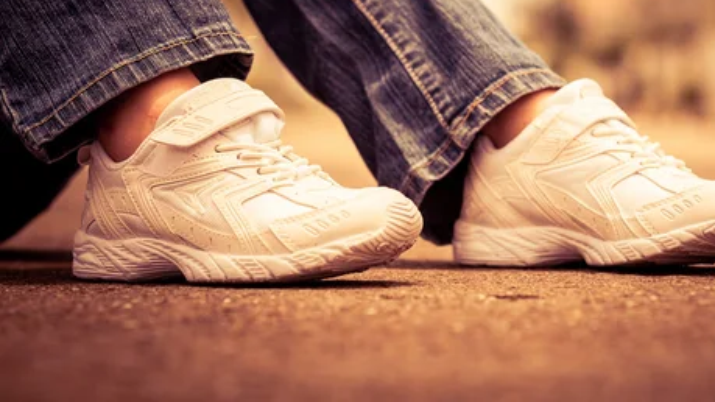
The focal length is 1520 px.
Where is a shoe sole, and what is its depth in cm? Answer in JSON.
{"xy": [243, 264], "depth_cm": 112.0}
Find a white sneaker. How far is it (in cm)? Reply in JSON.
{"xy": [229, 201], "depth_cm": 113.6}
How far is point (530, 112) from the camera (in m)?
1.278
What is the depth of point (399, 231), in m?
1.117
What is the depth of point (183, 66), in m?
1.149
